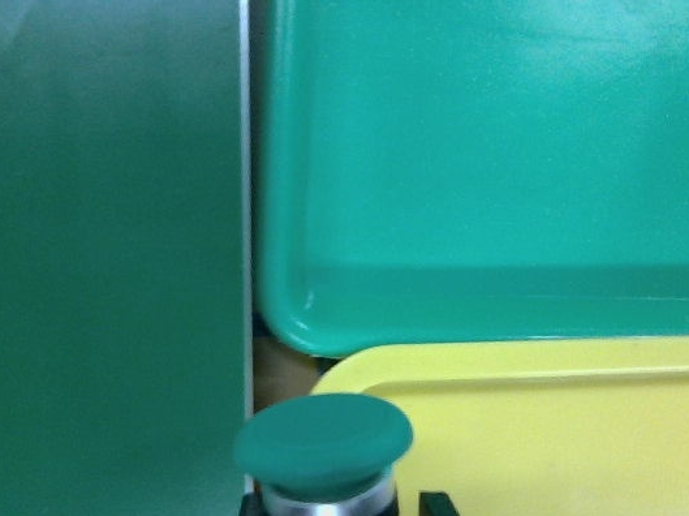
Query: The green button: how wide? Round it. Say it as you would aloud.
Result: four centimetres
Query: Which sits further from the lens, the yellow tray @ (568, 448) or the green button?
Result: the yellow tray
